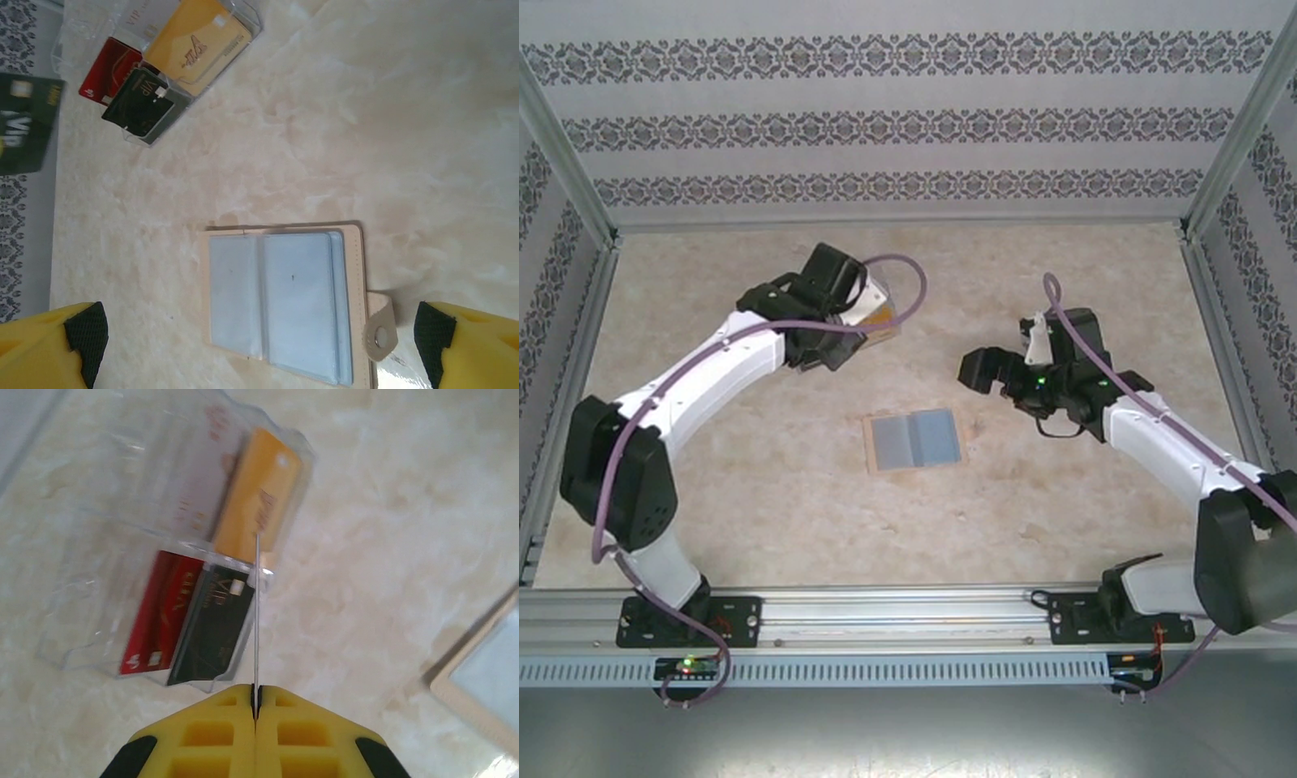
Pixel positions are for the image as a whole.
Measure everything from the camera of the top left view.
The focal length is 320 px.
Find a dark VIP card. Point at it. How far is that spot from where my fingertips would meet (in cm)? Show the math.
Where the fingertips would meet: pixel (261, 318), depth ≈ 9.3 cm
Dark VIP card: pixel (24, 121), depth ≈ 22.0 cm
Ahead = object depth - fingertip depth = 22.0 - 9.3 = 12.7 cm
Right of the fingertips ≈ -16.4 cm
Down from the fingertips ≈ -8.8 cm
Distance = √(ahead² + right² + down²) = √(12.7² + (-16.4)² + (-8.8)²) = 22.5 cm
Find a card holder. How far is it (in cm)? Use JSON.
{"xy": [280, 304], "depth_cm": 23.4}
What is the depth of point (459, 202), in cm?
16.4
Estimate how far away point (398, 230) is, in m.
0.18
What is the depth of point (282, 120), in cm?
24.6
